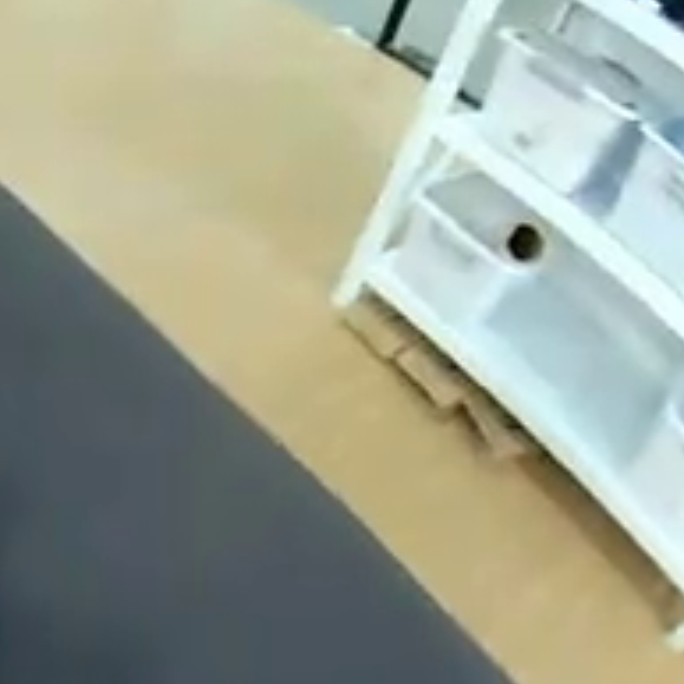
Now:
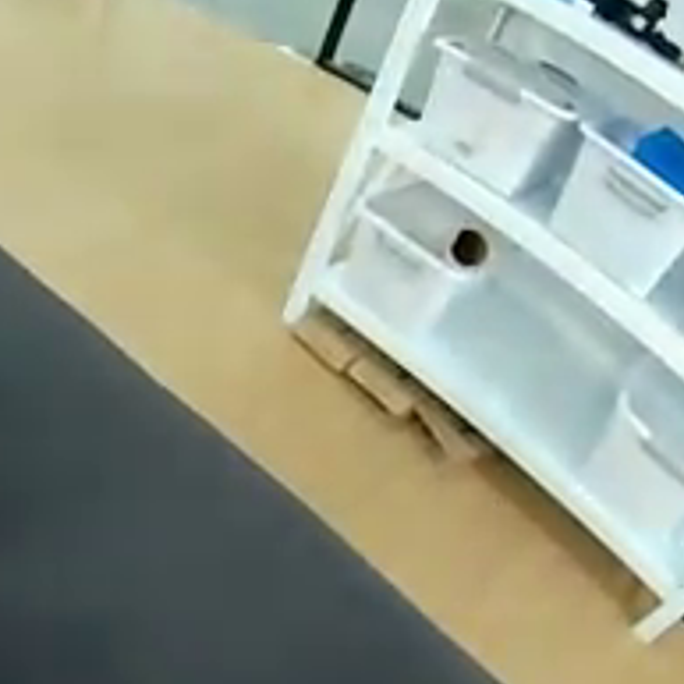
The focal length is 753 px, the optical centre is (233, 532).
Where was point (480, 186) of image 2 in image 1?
[537, 181]
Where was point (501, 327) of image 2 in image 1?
[552, 325]
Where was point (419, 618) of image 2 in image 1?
[457, 634]
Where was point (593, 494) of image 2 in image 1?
[636, 498]
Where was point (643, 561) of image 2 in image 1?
[681, 570]
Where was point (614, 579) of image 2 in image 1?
[652, 586]
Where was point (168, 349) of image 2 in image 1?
[216, 329]
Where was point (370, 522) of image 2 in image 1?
[411, 515]
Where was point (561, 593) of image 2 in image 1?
[598, 597]
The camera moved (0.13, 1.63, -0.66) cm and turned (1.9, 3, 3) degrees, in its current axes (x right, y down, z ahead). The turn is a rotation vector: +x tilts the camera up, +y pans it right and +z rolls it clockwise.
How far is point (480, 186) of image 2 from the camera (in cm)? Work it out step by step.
Match in image 1: (537, 181)
Lens distortion: too large to triangulate
Estimated depth ≈ 123.4 cm
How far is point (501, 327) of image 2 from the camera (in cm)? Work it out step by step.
Match in image 1: (552, 325)
Lens distortion: too large to triangulate
Estimated depth ≈ 166.4 cm
